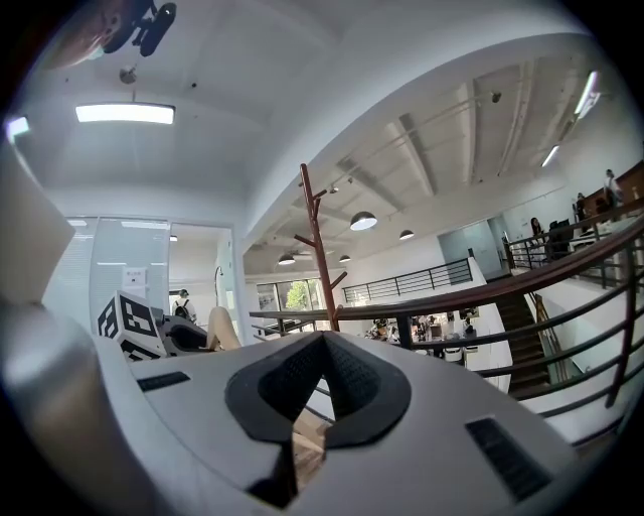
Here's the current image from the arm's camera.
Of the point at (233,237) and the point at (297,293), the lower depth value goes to the point at (233,237).
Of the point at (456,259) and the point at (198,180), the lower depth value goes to the point at (198,180).
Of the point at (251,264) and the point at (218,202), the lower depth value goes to the point at (218,202).
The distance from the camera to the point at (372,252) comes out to 666 cm.
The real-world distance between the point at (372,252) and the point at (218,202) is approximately 603 cm.
